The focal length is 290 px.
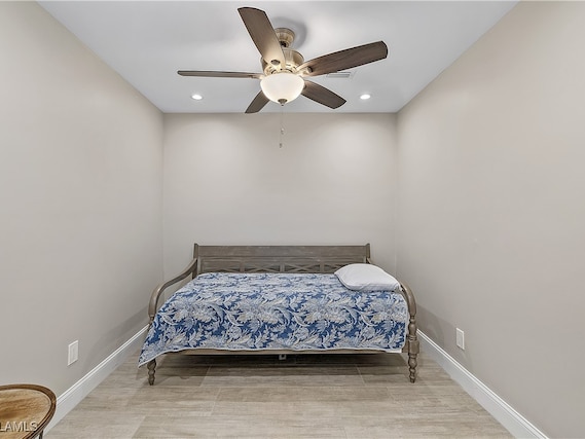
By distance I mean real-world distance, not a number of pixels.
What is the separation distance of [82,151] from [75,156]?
0.09 metres

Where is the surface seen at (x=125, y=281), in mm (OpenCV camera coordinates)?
(-1514, 561, 2682)

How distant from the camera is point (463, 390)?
2.15 meters

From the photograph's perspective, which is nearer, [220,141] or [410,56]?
[410,56]

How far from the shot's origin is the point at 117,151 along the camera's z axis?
2.53 meters

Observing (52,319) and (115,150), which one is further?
(115,150)

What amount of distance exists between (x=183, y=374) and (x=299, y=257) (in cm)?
162

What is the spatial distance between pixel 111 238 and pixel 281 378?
1.81 metres

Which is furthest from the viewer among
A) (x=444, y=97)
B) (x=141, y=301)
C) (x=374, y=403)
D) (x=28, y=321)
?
(x=141, y=301)

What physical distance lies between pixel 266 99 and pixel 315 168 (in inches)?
51.4

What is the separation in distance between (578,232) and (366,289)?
1390 mm

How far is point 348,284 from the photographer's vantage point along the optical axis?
2488 mm

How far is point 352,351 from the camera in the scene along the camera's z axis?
230 centimetres

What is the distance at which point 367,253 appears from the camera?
3.39 meters

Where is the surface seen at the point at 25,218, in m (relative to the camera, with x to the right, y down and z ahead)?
(-1.48, -0.01, 1.64)

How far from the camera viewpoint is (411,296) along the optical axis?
228 centimetres

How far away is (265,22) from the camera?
4.72ft

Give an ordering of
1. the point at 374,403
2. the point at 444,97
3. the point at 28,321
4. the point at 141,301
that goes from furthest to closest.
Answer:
the point at 141,301 → the point at 444,97 → the point at 374,403 → the point at 28,321

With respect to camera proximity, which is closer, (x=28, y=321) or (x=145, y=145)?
(x=28, y=321)

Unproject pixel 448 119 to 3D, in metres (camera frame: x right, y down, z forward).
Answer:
(1.28, -0.81, 2.37)

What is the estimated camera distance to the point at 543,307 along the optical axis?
1.54m

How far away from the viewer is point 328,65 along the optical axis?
1760mm

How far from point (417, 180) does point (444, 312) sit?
1.26m
